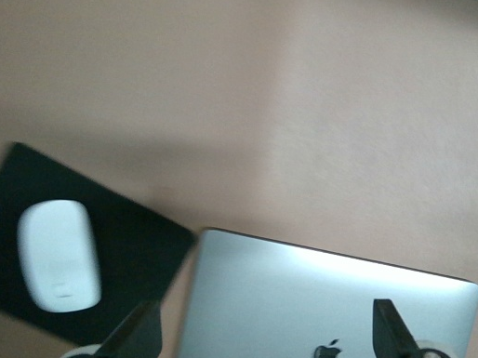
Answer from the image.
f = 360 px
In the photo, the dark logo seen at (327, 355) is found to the right of the gripper.
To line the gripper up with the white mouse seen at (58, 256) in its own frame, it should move 21.3 cm left and 3.4 cm down.
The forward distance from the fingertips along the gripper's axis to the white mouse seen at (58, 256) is 17.5 cm.
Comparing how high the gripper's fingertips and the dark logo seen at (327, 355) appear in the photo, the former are higher.
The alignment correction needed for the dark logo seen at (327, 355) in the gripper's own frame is 4.9 cm right and 15.3 cm down.
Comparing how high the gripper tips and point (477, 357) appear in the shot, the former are higher.
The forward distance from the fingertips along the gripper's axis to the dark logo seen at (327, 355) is 20.5 cm.
